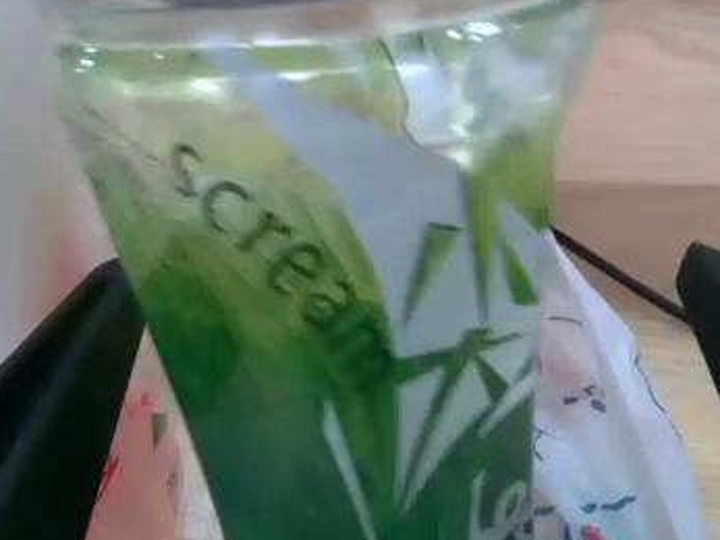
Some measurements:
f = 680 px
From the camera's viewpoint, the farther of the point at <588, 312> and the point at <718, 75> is the point at <718, 75>.
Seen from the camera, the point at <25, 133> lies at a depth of 129 mm.
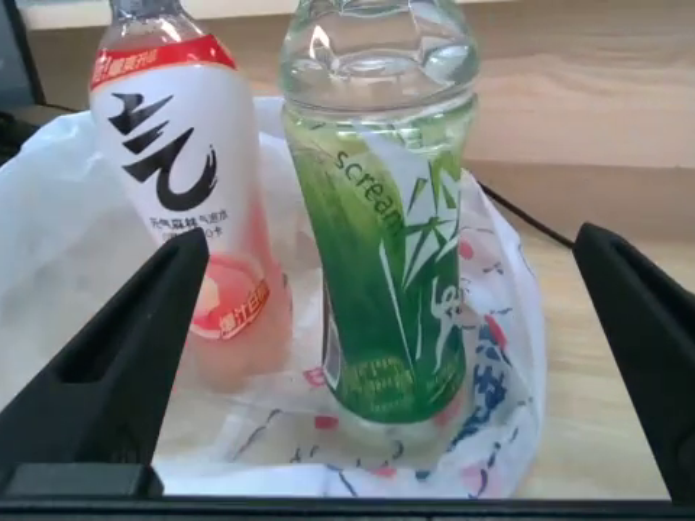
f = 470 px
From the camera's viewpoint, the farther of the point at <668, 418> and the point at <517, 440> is the point at <517, 440>.
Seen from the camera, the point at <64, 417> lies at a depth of 70 mm.
